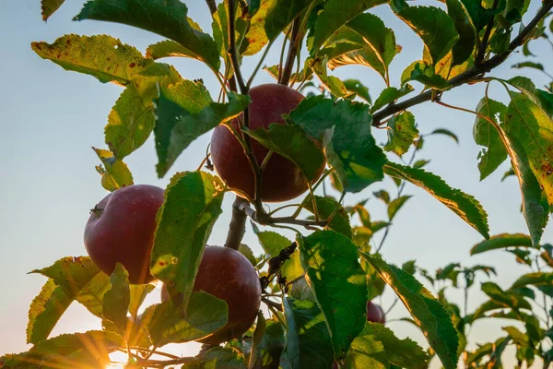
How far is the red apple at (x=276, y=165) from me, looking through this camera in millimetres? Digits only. 565
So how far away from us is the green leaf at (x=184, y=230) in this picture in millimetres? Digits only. 525
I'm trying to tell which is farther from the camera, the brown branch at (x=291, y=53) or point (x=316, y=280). brown branch at (x=291, y=53)
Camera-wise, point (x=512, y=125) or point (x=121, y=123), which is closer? point (x=121, y=123)
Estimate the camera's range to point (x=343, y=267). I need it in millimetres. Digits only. 532
